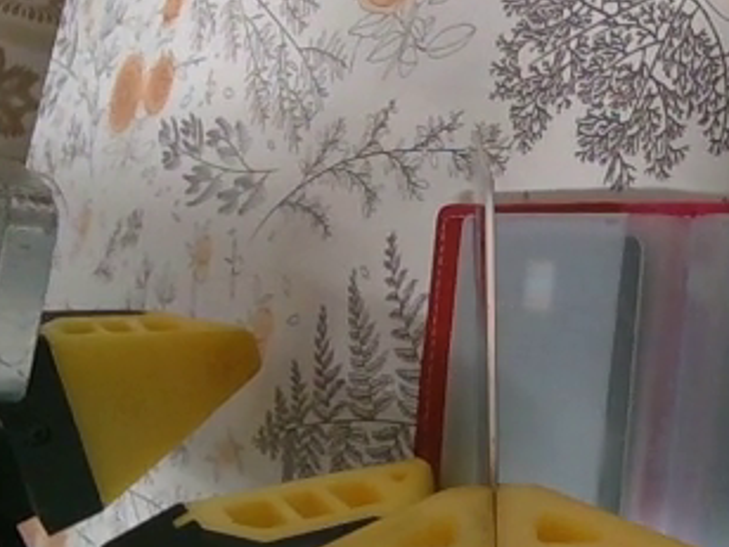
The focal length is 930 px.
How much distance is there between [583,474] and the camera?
7.36 inches

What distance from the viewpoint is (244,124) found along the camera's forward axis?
34.9 cm

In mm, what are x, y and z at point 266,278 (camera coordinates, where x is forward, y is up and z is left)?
(318, -1, 32)

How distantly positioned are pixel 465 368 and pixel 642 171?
2.50 inches

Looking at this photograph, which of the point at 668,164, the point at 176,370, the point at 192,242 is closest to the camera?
the point at 668,164

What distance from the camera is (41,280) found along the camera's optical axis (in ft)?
0.598

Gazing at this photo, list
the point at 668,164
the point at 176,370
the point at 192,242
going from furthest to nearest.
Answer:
the point at 192,242 > the point at 176,370 > the point at 668,164

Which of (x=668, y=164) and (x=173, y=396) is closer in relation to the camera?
(x=668, y=164)

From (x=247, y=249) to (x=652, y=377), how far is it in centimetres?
18.6

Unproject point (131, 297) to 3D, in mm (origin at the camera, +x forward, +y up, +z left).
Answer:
(411, -9, 98)

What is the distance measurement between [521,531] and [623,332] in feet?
0.359

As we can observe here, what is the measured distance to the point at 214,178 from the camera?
36.3cm

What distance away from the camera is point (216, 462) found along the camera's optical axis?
0.327 metres

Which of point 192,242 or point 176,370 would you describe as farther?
point 192,242

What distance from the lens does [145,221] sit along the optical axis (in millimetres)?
412

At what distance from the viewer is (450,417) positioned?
22.4 cm

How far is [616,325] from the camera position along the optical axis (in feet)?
0.605

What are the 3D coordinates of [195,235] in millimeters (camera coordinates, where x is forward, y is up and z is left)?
(369, 15, 64)

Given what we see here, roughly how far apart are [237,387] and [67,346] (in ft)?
0.181

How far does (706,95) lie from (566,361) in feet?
0.205

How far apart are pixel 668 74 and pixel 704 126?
0.053 ft

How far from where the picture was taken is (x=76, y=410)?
0.904 ft
